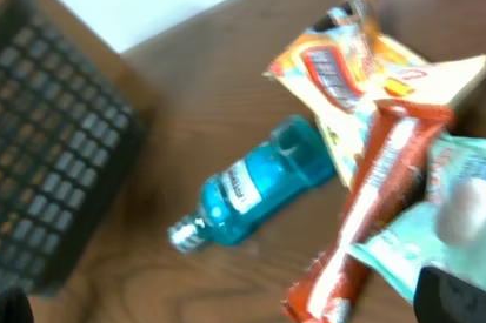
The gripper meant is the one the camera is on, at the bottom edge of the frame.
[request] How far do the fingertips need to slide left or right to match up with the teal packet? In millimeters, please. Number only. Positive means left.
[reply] -142
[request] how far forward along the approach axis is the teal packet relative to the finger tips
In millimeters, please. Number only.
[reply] 102
